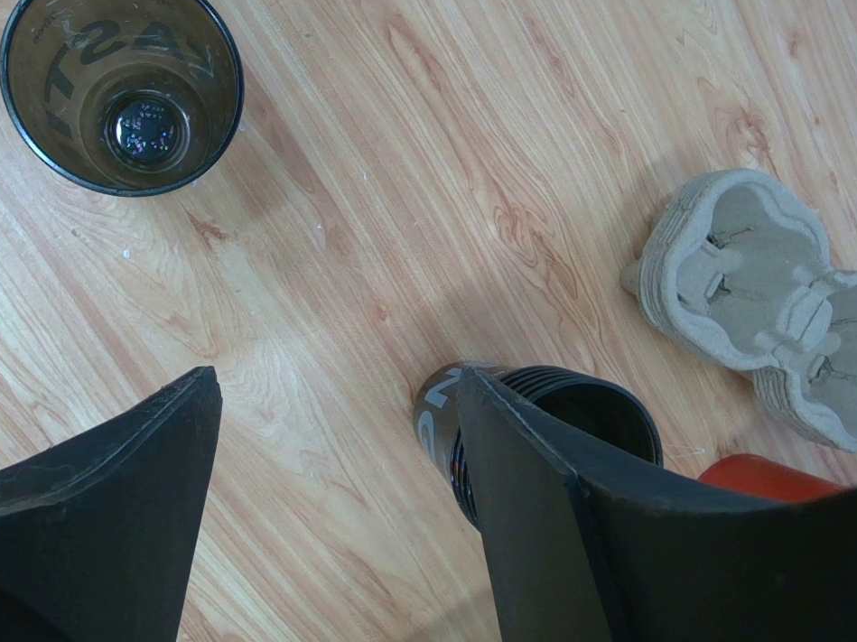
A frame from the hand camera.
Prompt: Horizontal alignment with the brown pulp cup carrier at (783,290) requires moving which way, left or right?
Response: Right.

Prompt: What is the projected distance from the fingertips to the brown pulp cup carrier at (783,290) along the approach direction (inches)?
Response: Roughly 6.0 inches.

